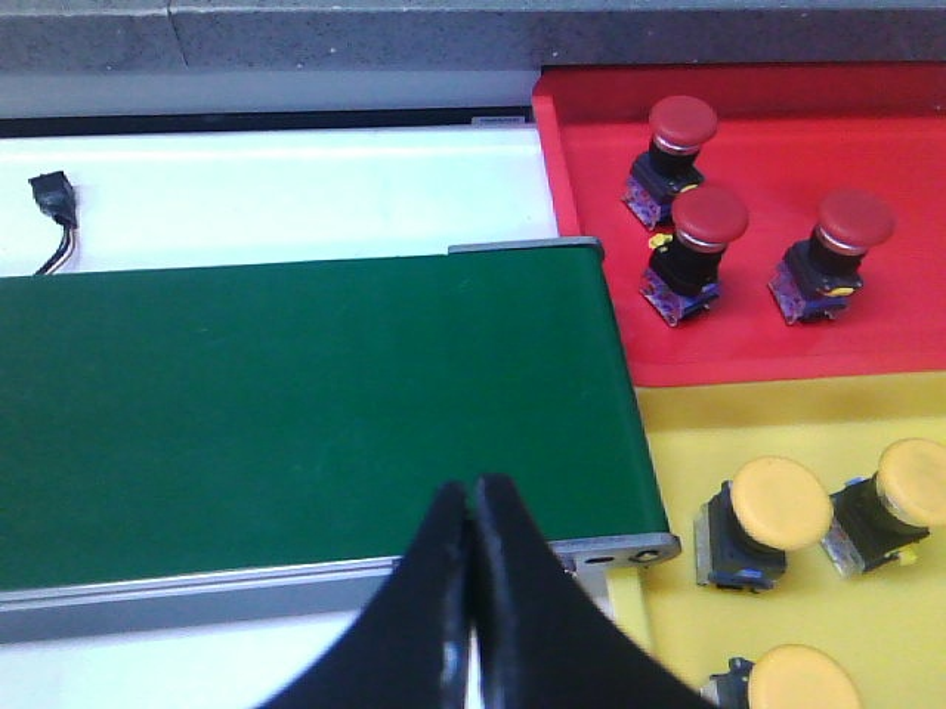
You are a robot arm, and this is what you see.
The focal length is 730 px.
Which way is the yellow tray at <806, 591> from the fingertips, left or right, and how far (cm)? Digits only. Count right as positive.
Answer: 15.2
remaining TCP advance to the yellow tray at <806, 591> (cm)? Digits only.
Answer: 17.9
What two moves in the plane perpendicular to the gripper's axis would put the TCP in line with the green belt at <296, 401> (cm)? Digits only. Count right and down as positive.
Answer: -7.8, 6.5
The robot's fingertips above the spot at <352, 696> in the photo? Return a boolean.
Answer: True
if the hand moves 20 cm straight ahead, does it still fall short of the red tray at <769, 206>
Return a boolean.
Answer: True
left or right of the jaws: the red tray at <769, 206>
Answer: right
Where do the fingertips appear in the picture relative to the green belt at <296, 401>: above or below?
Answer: Below
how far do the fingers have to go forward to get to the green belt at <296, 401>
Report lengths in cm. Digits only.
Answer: 18.6
